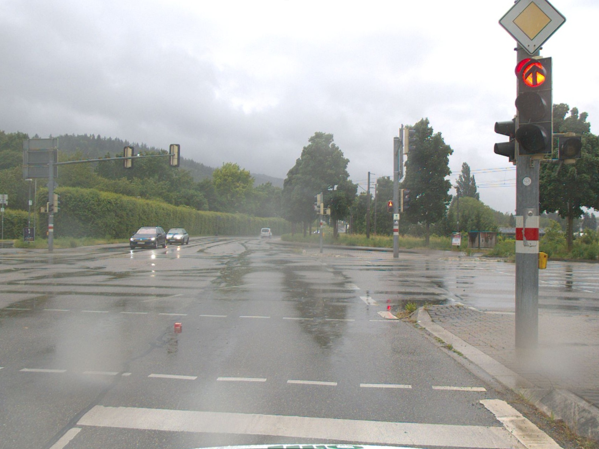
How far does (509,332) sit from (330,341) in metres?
2.26

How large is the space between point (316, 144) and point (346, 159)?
3365 mm

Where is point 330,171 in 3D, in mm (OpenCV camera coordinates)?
(2652, -4346, 52021)

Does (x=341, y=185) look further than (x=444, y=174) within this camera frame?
Yes

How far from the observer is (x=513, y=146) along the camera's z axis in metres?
7.95

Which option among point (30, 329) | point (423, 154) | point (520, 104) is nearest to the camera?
point (520, 104)

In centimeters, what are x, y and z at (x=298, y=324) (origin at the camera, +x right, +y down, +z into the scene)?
(-2, 147, 927)

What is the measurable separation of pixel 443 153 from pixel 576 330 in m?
37.6

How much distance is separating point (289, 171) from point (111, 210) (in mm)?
20503

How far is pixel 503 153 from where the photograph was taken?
8.20 metres

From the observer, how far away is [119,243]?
47.5 m

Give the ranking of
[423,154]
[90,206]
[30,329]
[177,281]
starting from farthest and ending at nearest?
[90,206]
[423,154]
[177,281]
[30,329]

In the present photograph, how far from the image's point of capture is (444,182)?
1788 inches

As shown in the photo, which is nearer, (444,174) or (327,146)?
(444,174)

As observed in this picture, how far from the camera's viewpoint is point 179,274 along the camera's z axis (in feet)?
61.4

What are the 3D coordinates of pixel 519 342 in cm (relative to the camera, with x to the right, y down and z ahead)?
(279, 142, 777)

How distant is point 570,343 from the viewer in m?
7.95

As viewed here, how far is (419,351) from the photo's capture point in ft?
24.5

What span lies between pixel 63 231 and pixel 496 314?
43.0m

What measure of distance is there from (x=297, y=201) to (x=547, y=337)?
154 ft

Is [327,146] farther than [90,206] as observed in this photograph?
Yes

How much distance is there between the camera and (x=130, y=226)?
55.5m

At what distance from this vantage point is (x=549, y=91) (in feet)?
24.1
